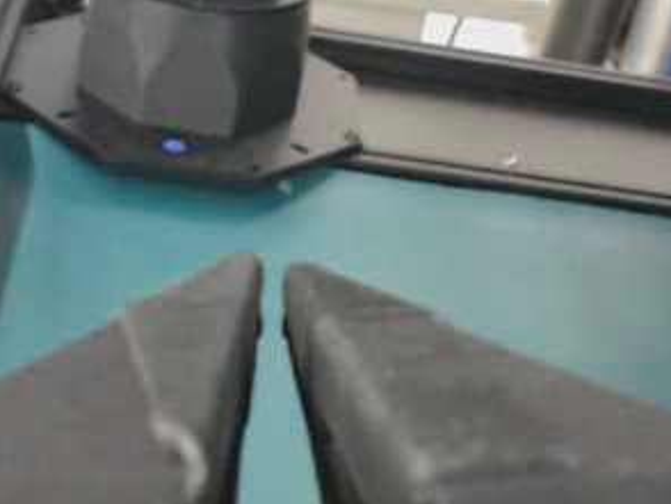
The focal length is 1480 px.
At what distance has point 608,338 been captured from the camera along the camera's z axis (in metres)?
0.764

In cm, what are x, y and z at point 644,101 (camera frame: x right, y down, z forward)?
(21.6, -10.6, 105.4)

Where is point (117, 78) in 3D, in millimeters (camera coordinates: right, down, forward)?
(-125, -99, 844)

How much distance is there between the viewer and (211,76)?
83.1 centimetres

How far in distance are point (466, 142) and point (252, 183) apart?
18.5 cm

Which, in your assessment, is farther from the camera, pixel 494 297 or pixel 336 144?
pixel 336 144

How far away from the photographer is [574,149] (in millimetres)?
974

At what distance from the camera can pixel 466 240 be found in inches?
32.34

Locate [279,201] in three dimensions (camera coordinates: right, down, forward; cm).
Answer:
(-3.1, -2.8, 81.5)

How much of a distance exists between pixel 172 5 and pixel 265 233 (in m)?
0.138

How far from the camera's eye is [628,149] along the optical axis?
0.992m

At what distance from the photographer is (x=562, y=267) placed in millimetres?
815

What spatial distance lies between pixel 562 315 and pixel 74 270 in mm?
251

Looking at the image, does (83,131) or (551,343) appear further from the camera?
(83,131)

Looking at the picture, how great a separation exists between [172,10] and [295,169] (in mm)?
114

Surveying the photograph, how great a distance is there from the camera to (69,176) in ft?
2.592

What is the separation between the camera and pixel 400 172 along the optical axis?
2.901ft

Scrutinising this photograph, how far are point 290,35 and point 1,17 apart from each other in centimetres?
18.4

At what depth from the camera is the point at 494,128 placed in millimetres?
979

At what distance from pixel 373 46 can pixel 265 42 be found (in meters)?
0.195
